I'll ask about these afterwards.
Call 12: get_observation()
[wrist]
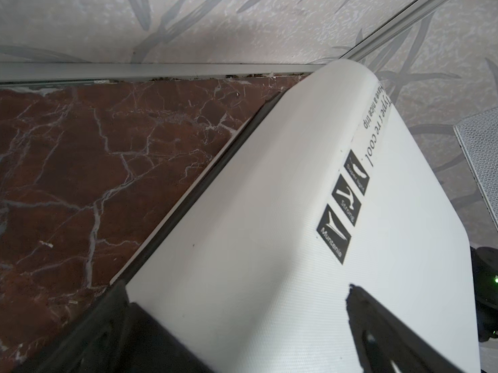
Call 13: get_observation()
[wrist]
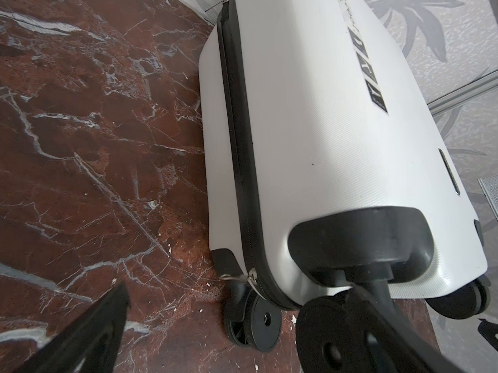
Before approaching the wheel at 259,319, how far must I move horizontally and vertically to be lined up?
Move the gripper 0.025 meters right and 0.151 meters down.
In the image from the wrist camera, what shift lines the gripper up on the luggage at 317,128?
That's 0.058 meters right and 0.042 meters up.
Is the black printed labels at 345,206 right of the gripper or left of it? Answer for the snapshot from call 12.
Right, no doubt.
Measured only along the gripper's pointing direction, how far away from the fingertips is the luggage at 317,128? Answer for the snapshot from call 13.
0.093 meters from the fingertips.
